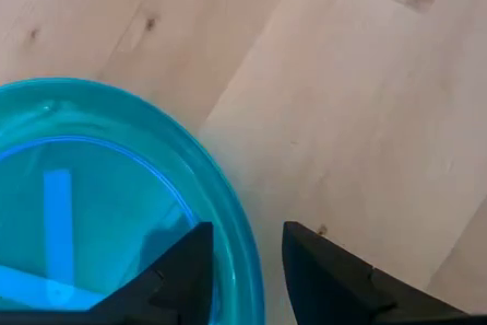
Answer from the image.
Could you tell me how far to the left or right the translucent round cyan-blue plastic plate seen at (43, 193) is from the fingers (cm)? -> left: 8 centimeters
